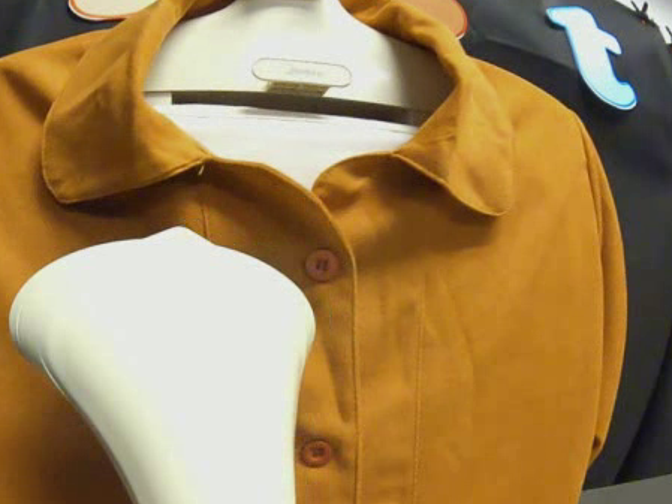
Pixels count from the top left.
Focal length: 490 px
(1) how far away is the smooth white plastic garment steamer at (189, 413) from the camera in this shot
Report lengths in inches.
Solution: ~4.0in
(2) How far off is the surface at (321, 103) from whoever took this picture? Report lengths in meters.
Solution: ~0.235m
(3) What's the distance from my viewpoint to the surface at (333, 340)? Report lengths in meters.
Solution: ~0.224m
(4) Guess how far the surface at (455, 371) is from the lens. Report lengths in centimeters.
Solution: ~24.0cm
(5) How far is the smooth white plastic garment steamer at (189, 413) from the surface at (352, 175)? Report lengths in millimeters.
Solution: ~151mm
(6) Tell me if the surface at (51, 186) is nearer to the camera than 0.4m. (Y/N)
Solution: Y
